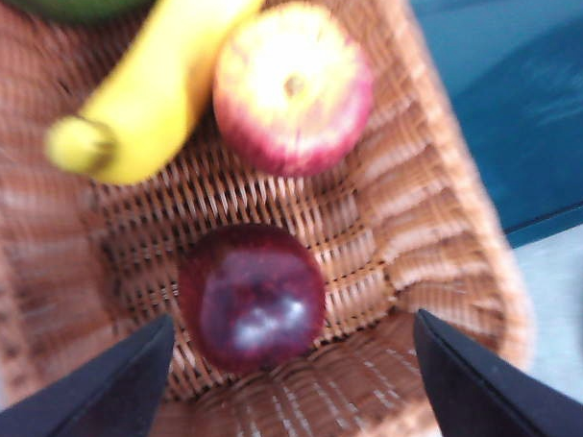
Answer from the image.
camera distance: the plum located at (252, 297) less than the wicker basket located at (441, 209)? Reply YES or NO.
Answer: YES
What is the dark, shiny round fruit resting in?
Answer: The dark round fruit is resting in a brown woven basket.
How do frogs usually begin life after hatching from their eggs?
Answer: Most frogs begin life as tadpoles that swim in water.
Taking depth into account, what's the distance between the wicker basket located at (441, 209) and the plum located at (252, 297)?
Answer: 0.096 m
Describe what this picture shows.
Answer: A slightly blurry view looks down into a brown woven basket holding a banana, a red and yellow apple, a dark red round fruit and part of a green item, with black gripper fingers at the bottom edge.
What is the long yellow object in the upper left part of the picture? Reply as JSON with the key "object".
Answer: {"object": "banana"}
